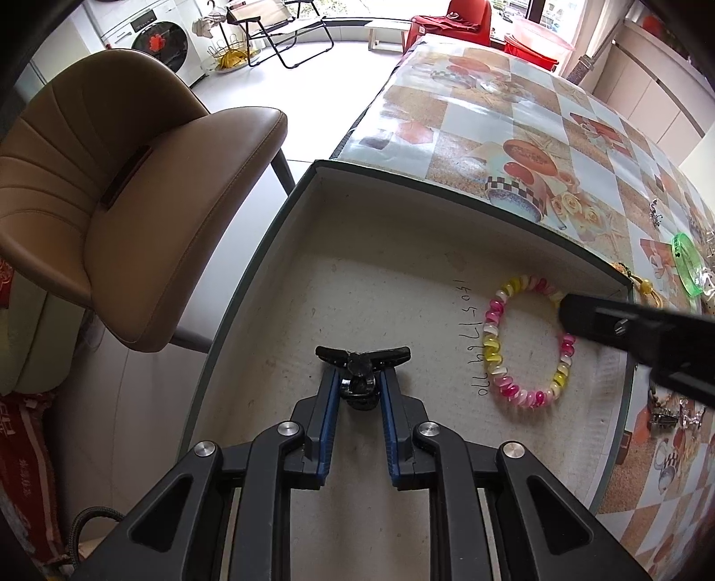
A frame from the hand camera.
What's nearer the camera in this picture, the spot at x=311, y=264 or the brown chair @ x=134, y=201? spot at x=311, y=264
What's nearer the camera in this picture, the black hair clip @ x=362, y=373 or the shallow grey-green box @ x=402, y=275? black hair clip
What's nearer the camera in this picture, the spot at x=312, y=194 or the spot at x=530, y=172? spot at x=312, y=194
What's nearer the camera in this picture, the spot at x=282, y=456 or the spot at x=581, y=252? spot at x=282, y=456
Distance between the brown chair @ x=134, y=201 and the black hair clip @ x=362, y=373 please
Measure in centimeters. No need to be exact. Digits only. 54
